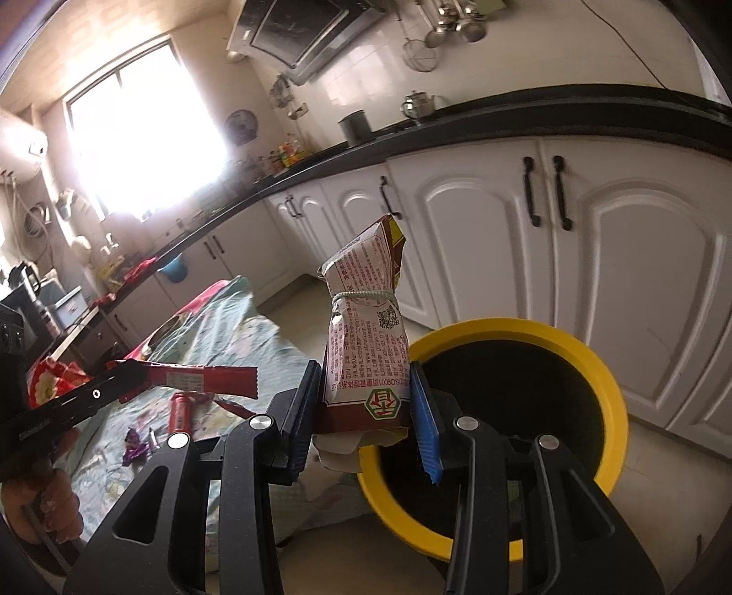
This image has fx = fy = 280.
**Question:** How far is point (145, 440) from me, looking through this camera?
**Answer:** ~30.0 cm

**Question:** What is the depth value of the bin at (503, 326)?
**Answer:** ~30.6 cm

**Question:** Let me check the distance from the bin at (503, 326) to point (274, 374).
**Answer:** ~28.9 cm

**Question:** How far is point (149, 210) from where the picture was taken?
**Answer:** ~161.9 cm

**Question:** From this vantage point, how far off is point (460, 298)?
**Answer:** ~74.6 cm

